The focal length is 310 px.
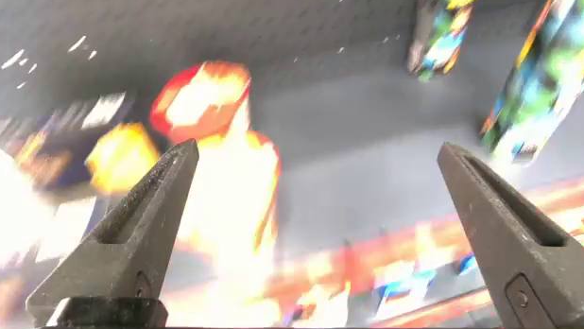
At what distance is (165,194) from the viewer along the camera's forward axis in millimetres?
92

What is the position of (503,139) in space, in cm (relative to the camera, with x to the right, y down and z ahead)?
(23.8, -2.8, 34.2)

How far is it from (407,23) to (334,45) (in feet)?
0.39

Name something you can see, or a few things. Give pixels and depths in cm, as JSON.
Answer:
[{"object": "blurred cup", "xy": [232, 202], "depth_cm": 24.1}]

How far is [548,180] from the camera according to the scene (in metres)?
0.33

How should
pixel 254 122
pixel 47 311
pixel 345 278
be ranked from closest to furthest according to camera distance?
pixel 47 311
pixel 345 278
pixel 254 122

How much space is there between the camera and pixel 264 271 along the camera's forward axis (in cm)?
29.0

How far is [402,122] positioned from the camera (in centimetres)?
39.9

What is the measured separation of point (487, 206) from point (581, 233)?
1.035 ft

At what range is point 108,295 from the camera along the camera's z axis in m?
0.06

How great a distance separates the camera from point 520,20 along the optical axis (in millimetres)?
522

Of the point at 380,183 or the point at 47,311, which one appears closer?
the point at 47,311

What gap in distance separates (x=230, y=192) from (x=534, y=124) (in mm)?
319

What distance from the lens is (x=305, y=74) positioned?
1.507 feet

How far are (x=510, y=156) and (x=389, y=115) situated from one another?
0.15 m

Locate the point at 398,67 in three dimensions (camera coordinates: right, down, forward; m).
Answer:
(0.163, -0.148, 0.470)

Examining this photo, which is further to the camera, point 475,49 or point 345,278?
point 475,49

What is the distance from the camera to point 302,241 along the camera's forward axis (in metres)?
0.30
